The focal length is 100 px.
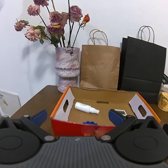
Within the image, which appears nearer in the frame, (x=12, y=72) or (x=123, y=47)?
(x=123, y=47)

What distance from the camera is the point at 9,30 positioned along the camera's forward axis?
52.6 centimetres

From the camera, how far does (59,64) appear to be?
45.0 cm

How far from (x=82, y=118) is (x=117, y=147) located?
304 millimetres

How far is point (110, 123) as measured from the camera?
31.8cm

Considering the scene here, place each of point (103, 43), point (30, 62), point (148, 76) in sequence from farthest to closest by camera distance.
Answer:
1. point (30, 62)
2. point (103, 43)
3. point (148, 76)

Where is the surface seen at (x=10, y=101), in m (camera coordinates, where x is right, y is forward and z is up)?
(-0.744, 0.761, -0.177)

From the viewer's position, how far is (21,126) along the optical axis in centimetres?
7.5

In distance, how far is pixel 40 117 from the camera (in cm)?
11.0

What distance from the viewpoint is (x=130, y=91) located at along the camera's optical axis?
0.420 m

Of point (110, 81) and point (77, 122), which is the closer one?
point (77, 122)

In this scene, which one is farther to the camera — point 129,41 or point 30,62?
point 30,62

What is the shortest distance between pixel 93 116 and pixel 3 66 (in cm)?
88.1

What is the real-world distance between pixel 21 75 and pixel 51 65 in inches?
11.73

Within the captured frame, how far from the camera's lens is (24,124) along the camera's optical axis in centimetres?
7.0

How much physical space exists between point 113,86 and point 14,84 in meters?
0.789

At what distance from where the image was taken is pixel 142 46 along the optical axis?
0.386 metres

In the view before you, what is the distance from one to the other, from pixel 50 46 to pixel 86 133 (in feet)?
1.758

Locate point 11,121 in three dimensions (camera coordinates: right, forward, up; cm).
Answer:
(-6.8, 6.7, -3.6)

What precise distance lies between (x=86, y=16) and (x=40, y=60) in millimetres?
440

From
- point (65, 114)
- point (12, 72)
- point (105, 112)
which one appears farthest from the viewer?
point (12, 72)

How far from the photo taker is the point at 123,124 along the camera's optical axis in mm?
79

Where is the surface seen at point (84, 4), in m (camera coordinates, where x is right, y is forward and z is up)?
(0.013, 0.430, 0.471)
